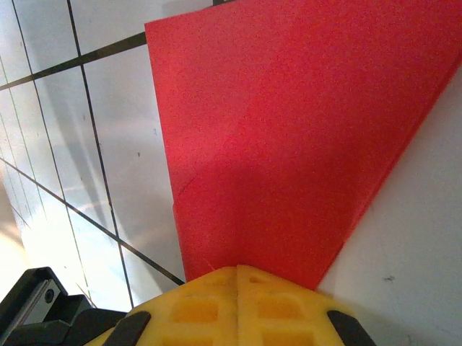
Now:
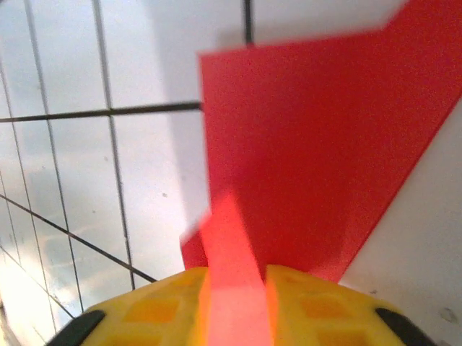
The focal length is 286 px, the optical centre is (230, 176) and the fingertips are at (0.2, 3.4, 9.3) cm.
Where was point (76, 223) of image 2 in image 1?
[70, 193]
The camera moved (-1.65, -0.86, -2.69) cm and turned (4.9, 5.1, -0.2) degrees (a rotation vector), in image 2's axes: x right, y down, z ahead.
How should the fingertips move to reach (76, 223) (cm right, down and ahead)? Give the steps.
Same point in image 1: (70, 193)
Lens distortion: small
Without the rotation = (70, 193) rotated by (-4.9, -5.1, 0.2) degrees = (33, 219)
Disparity in x = 33 - 76 = -43 px
Pixels from centre = 33 - 230 = -197 px
Depth = (focal length * move right - pixels from centre * move ahead) / disparity = (286 * (-1.65) - (-197) * (-2.69)) / (-43) = (-471.9 - 529.93) / (-43) = -1001.83 / (-43) = 23.3 cm
Right of the camera: about -12.7 cm
Down from the camera: about 3.9 cm
Offset = (right, down, depth) - fingertips = (-12.7, 3.9, 23.3) - (0.2, 3.4, 9.3) = (-12.9, 0.5, 14.0) cm
Between the fingers? no
